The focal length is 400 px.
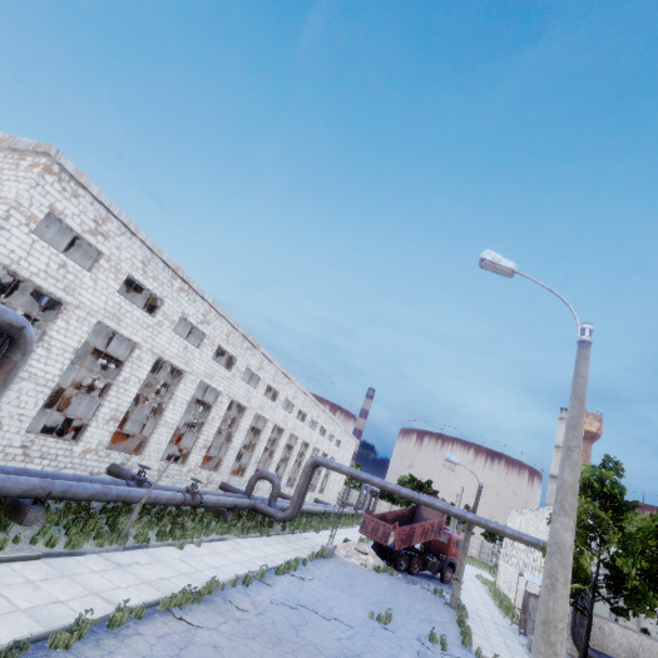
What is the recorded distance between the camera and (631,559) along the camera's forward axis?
18.7 metres

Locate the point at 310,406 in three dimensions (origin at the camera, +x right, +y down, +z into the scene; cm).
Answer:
(-199, 855, 4590)

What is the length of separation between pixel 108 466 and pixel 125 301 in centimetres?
860

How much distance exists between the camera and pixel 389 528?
30.4m

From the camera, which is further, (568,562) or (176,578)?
(176,578)

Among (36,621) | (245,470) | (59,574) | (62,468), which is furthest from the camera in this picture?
(245,470)

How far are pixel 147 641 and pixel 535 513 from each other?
3399 cm

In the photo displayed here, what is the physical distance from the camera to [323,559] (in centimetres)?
2521

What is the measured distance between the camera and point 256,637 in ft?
38.2

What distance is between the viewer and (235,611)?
12844mm

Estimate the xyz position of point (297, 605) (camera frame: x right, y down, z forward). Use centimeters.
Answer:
(-108, 997, 1538)

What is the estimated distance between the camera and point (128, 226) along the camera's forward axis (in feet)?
59.9

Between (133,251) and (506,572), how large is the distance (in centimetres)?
4495

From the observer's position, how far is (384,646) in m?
14.7

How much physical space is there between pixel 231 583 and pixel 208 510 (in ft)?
38.0

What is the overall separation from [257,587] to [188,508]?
10.8m

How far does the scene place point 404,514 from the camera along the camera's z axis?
1387 inches

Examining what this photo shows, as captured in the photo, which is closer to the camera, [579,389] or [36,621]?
[579,389]

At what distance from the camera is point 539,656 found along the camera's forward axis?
250 inches

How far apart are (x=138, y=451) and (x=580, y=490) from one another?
2431 cm

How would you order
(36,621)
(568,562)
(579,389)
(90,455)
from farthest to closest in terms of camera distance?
(90,455) → (36,621) → (579,389) → (568,562)

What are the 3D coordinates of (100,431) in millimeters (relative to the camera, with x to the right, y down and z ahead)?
(-11007, 4893, 20428)

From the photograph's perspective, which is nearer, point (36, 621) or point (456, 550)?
point (36, 621)
